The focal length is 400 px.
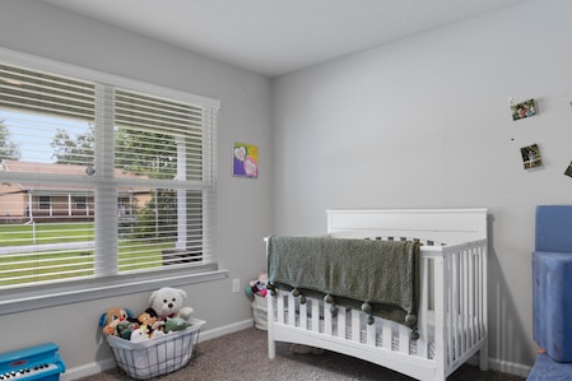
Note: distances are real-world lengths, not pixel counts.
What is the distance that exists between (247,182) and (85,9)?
163 cm

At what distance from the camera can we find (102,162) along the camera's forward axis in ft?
8.82

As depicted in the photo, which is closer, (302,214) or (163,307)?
(163,307)

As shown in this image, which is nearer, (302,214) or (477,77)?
(477,77)

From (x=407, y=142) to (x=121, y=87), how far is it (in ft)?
6.38

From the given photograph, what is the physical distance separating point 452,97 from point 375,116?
588 mm

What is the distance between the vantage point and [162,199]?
2.98m

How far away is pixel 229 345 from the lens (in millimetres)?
2945

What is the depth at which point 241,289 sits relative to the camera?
3.38 m

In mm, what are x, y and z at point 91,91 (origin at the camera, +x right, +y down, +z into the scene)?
(-1208, -618, 2658)

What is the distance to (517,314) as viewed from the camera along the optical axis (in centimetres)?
224

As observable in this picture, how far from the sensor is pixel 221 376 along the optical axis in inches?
95.4

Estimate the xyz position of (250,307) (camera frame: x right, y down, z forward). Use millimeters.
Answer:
(-296, 1003, 3438)

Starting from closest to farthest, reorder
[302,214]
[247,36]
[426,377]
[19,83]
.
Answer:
[426,377] < [19,83] < [247,36] < [302,214]

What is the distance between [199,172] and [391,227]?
5.00 feet

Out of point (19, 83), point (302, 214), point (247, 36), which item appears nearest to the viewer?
point (19, 83)

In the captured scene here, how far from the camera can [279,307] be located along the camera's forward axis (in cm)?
263

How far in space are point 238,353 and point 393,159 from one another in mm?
1735

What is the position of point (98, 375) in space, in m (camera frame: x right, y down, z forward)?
(-1.13, 1.13, 2.52)

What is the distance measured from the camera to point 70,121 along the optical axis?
2.57 meters

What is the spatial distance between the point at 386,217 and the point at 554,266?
1182 mm

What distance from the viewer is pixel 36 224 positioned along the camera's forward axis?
7.92 ft

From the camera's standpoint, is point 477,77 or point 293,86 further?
point 293,86
